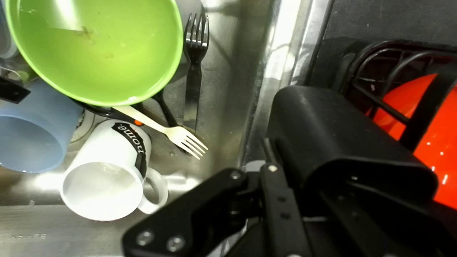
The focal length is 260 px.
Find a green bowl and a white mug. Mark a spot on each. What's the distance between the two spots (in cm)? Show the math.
Green bowl: at (100, 45), depth: about 28.6 cm
White mug: at (108, 171), depth: about 30.2 cm
Difference across the image: about 14.0 cm
Depth difference = 30.2 - 28.6 = 1.6 cm
Straight-line distance = sqrt(difference across the image^2 + depth difference^2) = sqrt(14.0^2 + 1.6^2) = 14.1 cm
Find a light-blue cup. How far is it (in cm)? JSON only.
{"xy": [38, 121], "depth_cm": 28.4}
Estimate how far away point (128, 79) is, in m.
0.28
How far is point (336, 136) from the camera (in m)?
0.12
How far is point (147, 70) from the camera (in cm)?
28.3
